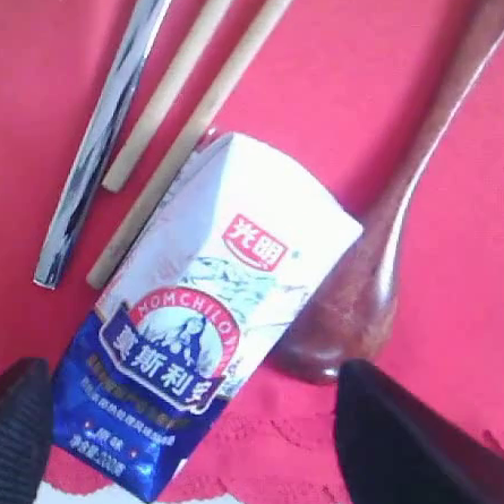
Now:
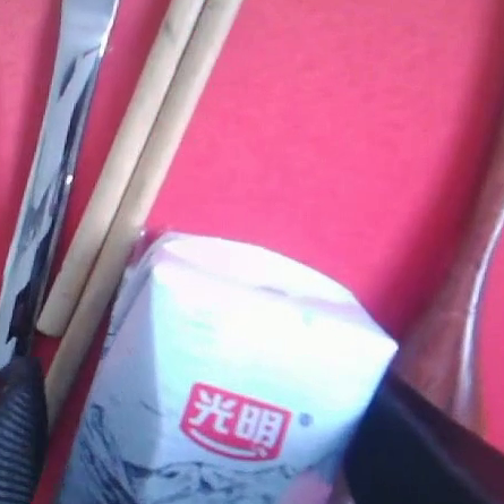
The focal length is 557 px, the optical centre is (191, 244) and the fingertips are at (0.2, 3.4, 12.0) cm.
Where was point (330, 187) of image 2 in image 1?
[318, 114]
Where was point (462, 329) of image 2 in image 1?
[393, 219]
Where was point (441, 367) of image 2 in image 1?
[373, 246]
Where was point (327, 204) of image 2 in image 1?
[315, 125]
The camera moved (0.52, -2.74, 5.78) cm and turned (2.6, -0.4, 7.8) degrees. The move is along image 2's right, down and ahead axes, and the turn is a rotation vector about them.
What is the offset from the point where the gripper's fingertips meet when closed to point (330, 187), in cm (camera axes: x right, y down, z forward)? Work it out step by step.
Same point in image 1: (318, 114)
Lens distortion: small
Corrected for the turn = (318, 114) rotated by (-2.6, 0.4, -7.8) degrees = (304, 124)
Shift in y = 124 - 187 = -63 px
Pixels from centre = 124 - 244 = -120 px
Depth = (focal length × move down - pixels from centre × move ahead) / shift = (557 × (-2.74) - (-120) × 5.78) / (-63) = (-1526.18 - (-693.6)) / (-63) = -832.58 / (-63) = 13.2 cm
Right of the camera = (x - centre x) × depth / focal length = (330 - 191) × 13.2 / 557 = 3.3 cm
Down from the camera = (y - centre y) × depth / focal length = (187 - 244) × 13.2 / 557 = -1.4 cm
From the fingertips = (right, down, depth) - fingertips = (3.3, -1.4, 13.2) - (0.2, 3.4, 12.0) = (3.1, -4.8, 1.2) cm
Between the fingers? no
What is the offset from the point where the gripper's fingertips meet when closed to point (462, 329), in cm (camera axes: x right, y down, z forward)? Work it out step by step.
Same point in image 1: (393, 219)
Lens distortion: small
Corrected for the turn = (393, 219) rotated by (-2.6, 0.4, -7.8) degrees = (393, 217)
Shift in y = 217 - 329 = -112 px
Pixels from centre = 217 - 244 = -27 px
Depth = (focal length × move down - pixels from centre × move ahead) / shift = (557 × (-2.74) - (-27) × 5.78) / (-112) = (-1526.18 - (-156.06)) / (-112) = -1370.12 / (-112) = 12.2 cm
Right of the camera = (x - centre x) × depth / focal length = (462 - 191) × 12.2 / 557 = 5.9 cm
Down from the camera = (y - centre y) × depth / focal length = (329 - 244) × 12.2 / 557 = 1.9 cm
From the fingertips = (right, down, depth) - fingertips = (5.9, 1.9, 12.2) - (0.2, 3.4, 12.0) = (5.7, -1.5, 0.2) cm
Between the fingers? no
